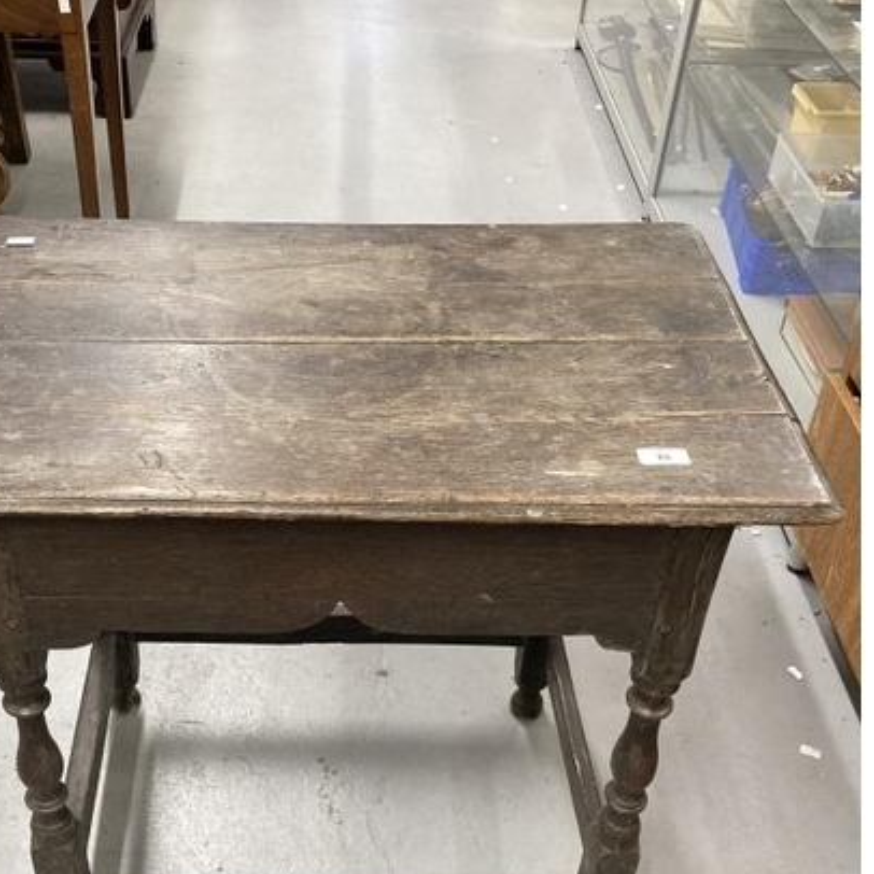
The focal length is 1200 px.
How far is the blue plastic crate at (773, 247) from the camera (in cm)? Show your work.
Edge pixels: (721, 195), (858, 293)
Physical size: about 37.5 cm
Size in pixels = sqrt((858 - 721)^2 + (293 - 195)^2) = 168 px
Depth = focal length * physical size / size in pixels = 1200 * 37.5 / 168 = 267.9 cm
